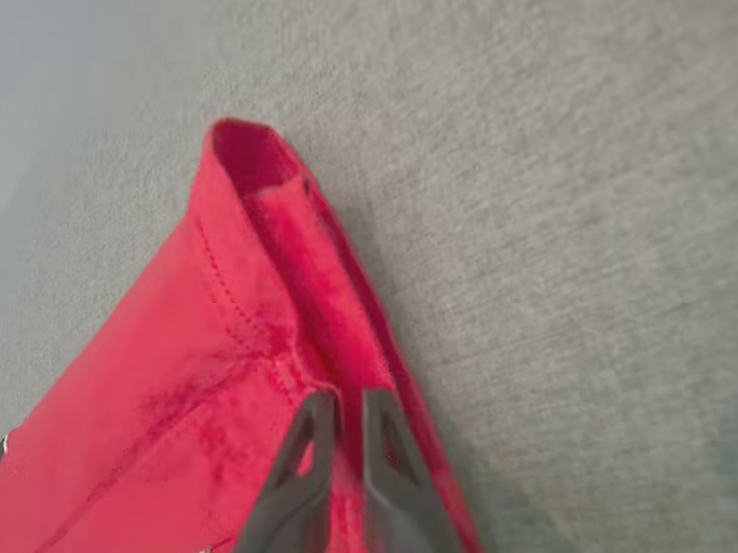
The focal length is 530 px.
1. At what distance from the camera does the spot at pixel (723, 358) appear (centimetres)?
8 cm
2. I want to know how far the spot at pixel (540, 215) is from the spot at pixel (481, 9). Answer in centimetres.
5 cm
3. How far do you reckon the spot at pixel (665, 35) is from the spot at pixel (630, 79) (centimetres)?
1 cm
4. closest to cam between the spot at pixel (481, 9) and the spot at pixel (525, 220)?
the spot at pixel (525, 220)
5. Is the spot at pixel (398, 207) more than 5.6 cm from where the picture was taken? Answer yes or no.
yes
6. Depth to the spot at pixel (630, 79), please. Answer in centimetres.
10 cm
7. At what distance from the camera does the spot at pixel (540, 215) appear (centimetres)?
11 cm
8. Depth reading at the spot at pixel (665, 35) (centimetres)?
10 cm
